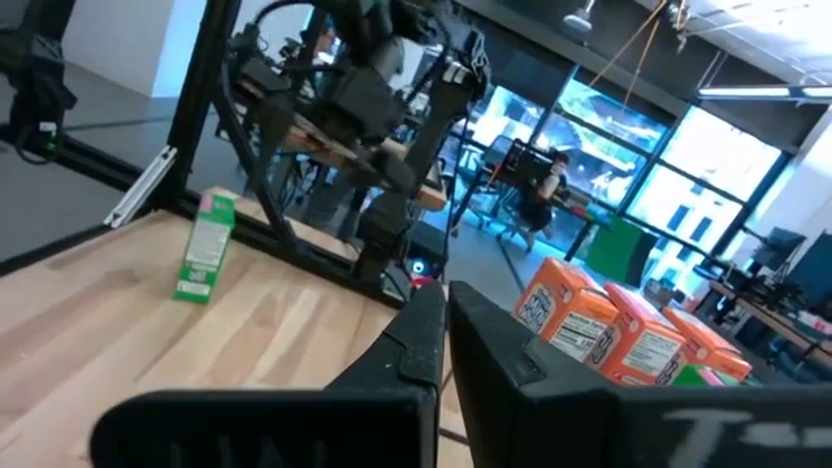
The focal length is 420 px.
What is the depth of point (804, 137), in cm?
429.2
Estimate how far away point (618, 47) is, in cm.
434.1
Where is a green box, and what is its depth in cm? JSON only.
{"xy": [208, 247], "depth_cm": 50.7}
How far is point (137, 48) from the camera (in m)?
3.681
